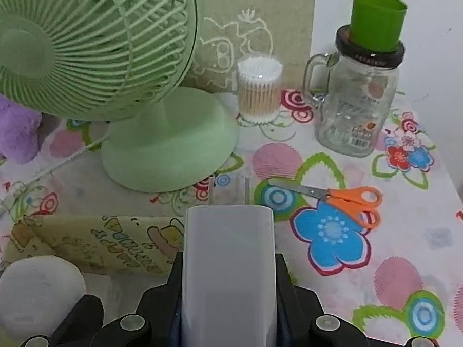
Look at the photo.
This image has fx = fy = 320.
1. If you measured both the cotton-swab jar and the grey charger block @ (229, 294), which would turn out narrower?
grey charger block
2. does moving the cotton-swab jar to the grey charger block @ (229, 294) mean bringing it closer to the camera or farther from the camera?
closer
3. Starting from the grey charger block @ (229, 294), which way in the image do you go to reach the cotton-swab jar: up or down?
up
